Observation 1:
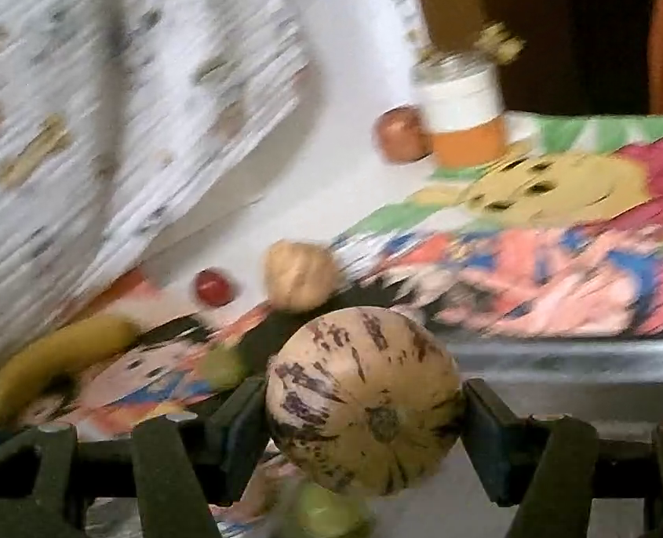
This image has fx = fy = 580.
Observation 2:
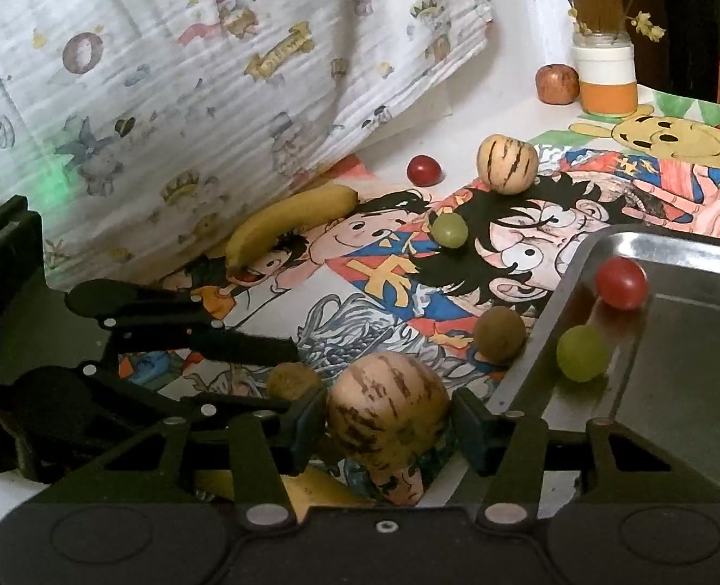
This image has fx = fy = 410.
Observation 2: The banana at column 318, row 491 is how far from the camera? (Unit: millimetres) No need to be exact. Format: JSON {"result_mm": 138}
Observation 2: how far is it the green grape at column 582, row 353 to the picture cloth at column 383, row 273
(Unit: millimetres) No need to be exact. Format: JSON {"result_mm": 148}
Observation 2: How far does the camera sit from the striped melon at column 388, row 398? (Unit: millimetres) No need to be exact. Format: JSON {"result_mm": 142}
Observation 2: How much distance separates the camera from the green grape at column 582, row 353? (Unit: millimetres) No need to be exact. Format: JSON {"result_mm": 162}
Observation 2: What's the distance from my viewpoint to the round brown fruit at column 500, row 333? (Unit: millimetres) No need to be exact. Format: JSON {"result_mm": 186}
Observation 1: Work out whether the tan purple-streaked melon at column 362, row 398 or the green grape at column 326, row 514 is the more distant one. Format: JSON {"result": "green grape"}
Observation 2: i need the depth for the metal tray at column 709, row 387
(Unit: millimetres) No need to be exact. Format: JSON {"result_mm": 134}
